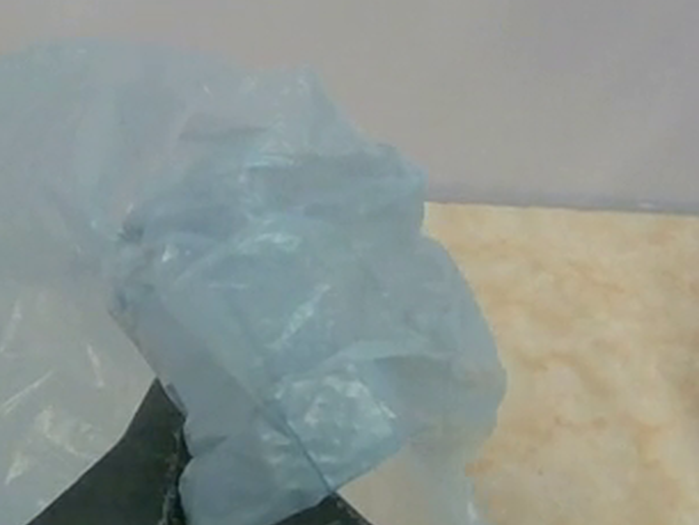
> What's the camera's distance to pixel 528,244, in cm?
About 83 cm.
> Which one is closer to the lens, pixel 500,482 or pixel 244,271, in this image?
Pixel 244,271, it seems.
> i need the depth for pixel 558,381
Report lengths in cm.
Depth: 74 cm.
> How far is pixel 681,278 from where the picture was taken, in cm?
Roughly 85 cm from the viewpoint.
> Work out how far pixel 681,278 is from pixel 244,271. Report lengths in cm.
Just about 82 cm.
